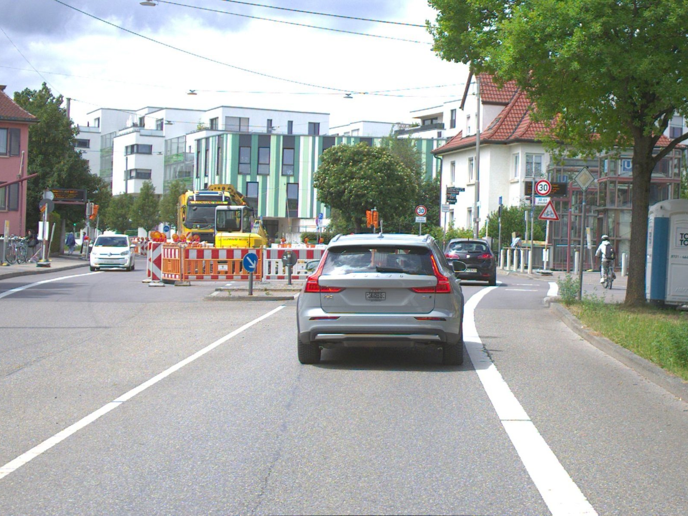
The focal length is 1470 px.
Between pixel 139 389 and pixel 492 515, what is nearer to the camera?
pixel 492 515

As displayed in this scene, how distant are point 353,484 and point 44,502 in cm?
186

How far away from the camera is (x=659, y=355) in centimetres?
1691

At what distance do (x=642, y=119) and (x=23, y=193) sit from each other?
56.7 m

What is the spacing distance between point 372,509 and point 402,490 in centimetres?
65

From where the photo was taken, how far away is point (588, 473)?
935 centimetres

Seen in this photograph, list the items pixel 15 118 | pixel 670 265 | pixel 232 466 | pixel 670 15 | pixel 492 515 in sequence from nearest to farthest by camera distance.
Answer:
pixel 492 515, pixel 232 466, pixel 670 15, pixel 670 265, pixel 15 118

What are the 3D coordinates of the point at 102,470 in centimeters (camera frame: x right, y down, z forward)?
(-151, 132, 923)

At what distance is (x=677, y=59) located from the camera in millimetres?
25566

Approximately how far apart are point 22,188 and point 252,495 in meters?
72.5

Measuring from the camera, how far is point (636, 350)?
58.5 ft

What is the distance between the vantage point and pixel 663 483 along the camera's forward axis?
898cm

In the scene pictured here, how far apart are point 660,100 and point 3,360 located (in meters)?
16.4

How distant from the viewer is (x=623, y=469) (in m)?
9.46

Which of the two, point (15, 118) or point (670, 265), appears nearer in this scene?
point (670, 265)

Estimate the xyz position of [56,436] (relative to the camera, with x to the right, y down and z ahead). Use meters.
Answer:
(-2.10, 1.30, 10.81)

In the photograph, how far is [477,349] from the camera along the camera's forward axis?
18.8 meters

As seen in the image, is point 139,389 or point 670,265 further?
point 670,265

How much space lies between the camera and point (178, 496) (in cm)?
855

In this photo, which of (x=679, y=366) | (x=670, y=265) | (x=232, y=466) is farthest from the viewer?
(x=670, y=265)

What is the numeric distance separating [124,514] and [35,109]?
73.6 metres

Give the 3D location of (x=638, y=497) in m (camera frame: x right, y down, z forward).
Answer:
(1.69, 1.37, 8.46)

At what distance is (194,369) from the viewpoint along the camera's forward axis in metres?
15.9
